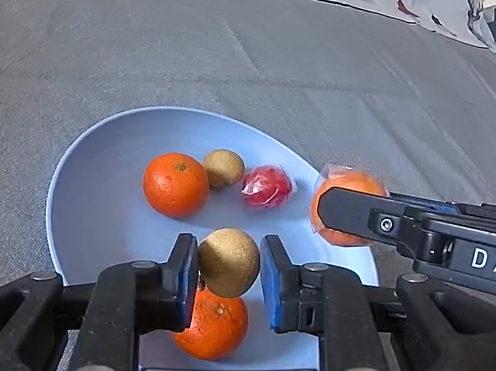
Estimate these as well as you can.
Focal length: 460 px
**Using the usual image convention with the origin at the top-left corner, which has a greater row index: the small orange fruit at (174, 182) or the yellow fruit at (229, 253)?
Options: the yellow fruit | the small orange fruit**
the yellow fruit

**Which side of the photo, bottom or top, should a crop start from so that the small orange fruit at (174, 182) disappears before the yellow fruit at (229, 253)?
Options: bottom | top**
top

